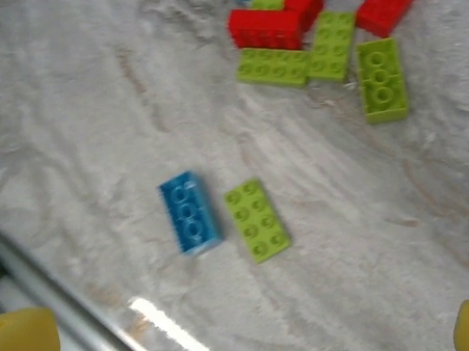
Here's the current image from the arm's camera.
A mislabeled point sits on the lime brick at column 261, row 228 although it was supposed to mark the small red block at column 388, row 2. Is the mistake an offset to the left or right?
Left.
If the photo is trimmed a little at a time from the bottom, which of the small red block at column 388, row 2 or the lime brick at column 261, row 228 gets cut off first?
The lime brick.
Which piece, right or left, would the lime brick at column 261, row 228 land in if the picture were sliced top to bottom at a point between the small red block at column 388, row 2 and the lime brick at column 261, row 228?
Left.
